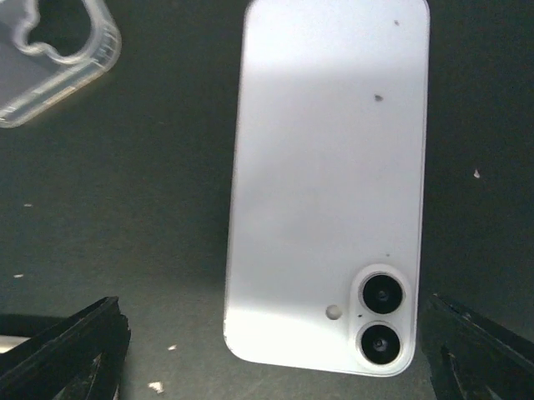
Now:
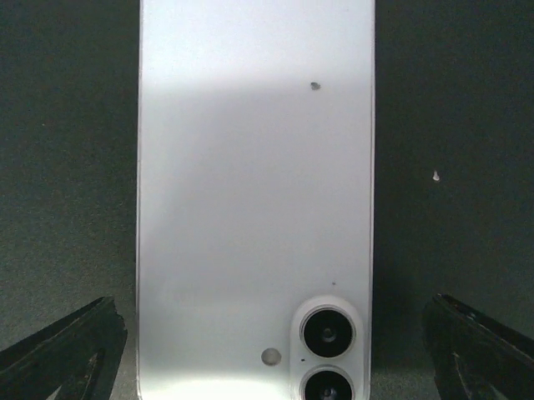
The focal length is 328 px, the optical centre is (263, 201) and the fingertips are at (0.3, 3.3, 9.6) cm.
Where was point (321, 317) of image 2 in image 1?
[377, 282]
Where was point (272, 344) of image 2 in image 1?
[335, 300]
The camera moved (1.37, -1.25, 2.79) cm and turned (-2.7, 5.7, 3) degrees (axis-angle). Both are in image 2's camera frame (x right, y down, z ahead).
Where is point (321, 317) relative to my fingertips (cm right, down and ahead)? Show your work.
Match in image 1: (377, 282)
Lens distortion: small
Corrected for the turn = (377, 282) rotated by (2.7, -5.7, -3) degrees = (344, 259)
Disparity in y = 259 − 317 = -58 px
Pixels from centre = 259 − 201 = 58 px
Depth = (focal length × move down − pixels from centre × move ahead) / disparity = (328 × (-1.25) − 58 × 2.79) / (-58) = (-410 − 161.82) / (-58) = -571.82 / (-58) = 9.9 cm
Right of the camera = (x − centre x) × depth / focal length = (321 − 263) × 9.9 / 328 = 1.8 cm
Down from the camera = (y − centre y) × depth / focal length = (317 − 201) × 9.9 / 328 = 3.5 cm
From the fingertips = (right, down, depth) − fingertips = (1.8, 3.5, 9.9) − (0.3, 3.3, 9.6) = (1.5, 0.2, 0.3) cm
If I closed now, would that point be between the fingertips? yes
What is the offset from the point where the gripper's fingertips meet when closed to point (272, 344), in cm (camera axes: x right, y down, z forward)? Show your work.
Match in image 1: (335, 300)
Lens distortion: small
Corrected for the turn = (335, 300) rotated by (2.7, -5.7, -3) degrees = (305, 279)
Disparity in y = 279 − 344 = -65 px
Pixels from centre = 279 − 201 = 78 px
Depth = (focal length × move down − pixels from centre × move ahead) / disparity = (328 × (-1.25) − 78 × 2.79) / (-65) = (-410 − 217.62) / (-65) = -627.62 / (-65) = 9.7 cm
Right of the camera = (x − centre x) × depth / focal length = (272 − 263) × 9.7 / 328 = 0.3 cm
Down from the camera = (y − centre y) × depth / focal length = (344 − 201) × 9.7 / 328 = 4.2 cm
From the fingertips = (right, down, depth) − fingertips = (0.3, 4.2, 9.7) − (0.3, 3.3, 9.6) = (0.0, 0.9, 0.1) cm
If I closed now, would that point be between the fingertips? yes
